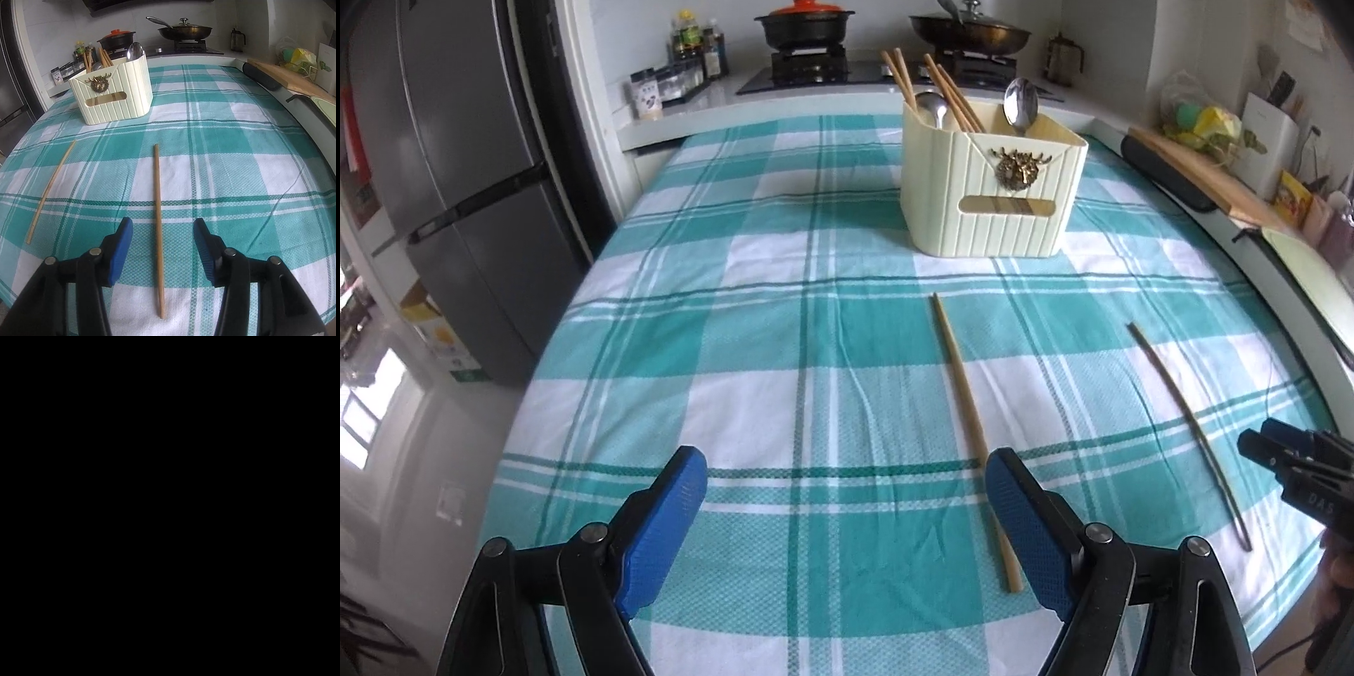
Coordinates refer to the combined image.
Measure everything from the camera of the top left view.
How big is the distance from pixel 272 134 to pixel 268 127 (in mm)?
22

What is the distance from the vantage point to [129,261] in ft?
0.452

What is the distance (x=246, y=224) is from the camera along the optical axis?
0.501 feet

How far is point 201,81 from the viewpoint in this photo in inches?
18.20

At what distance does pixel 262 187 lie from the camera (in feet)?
0.593

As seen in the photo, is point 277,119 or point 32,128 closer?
point 277,119

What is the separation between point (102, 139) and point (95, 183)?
10.9cm

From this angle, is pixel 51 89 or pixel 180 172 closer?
pixel 180 172

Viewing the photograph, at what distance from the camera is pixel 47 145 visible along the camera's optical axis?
317 mm

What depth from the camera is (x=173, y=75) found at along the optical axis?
0.525m

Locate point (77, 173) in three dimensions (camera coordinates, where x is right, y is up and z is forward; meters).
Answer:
(-0.147, -0.008, 0.231)

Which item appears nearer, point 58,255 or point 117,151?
point 58,255

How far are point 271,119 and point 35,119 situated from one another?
117.9 cm

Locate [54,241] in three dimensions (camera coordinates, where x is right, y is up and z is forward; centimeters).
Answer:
(-15.1, -9.5, 15.3)

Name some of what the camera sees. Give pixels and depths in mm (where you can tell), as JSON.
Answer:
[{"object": "cream utensil holder", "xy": [113, 94], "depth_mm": 283}, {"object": "cutting board", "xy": [292, 77]}]

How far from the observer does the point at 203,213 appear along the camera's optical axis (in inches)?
6.66

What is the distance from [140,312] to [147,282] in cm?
3.3

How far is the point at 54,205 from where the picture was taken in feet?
0.625
